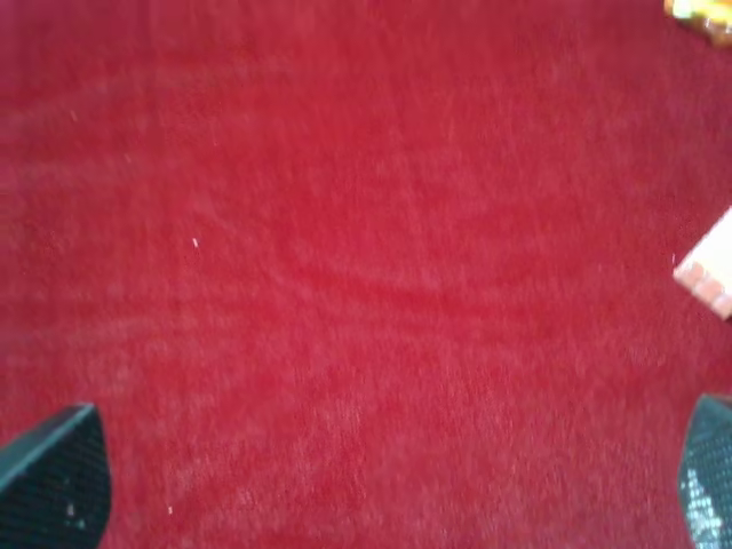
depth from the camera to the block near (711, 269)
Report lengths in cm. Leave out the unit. 34.5
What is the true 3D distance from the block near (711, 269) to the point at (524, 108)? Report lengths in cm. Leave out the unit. 13.7
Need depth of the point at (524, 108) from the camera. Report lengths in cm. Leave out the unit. 40.7
